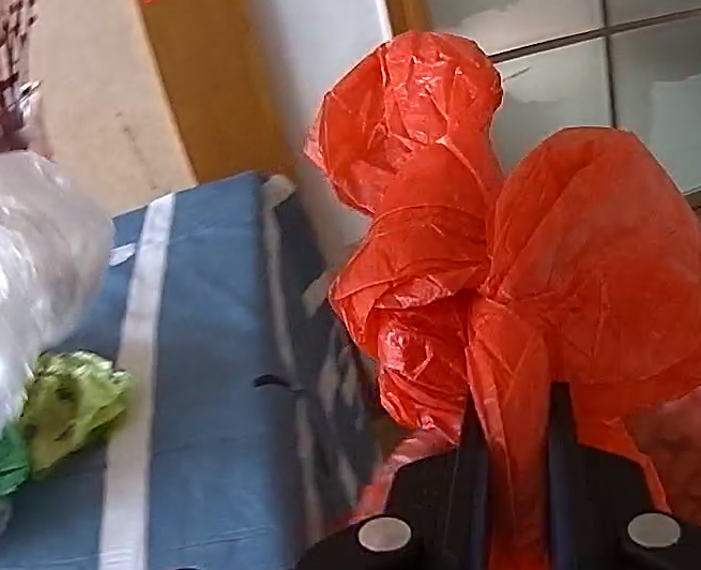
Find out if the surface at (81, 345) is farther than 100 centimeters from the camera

no

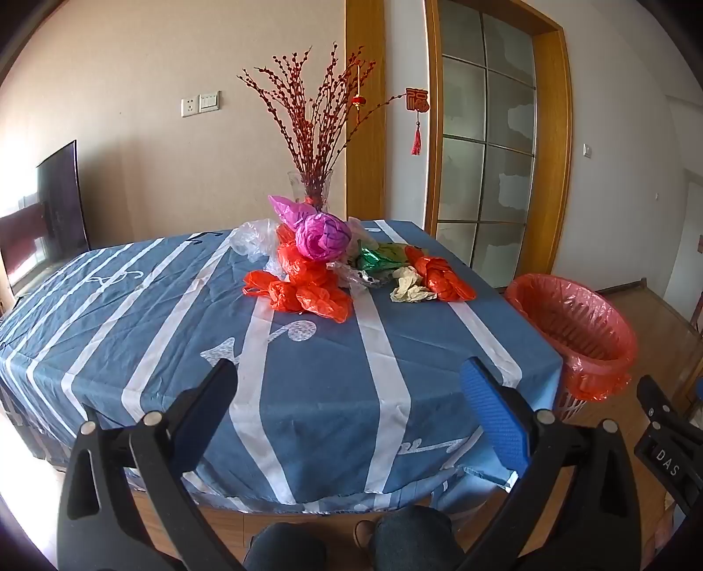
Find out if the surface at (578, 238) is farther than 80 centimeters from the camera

yes

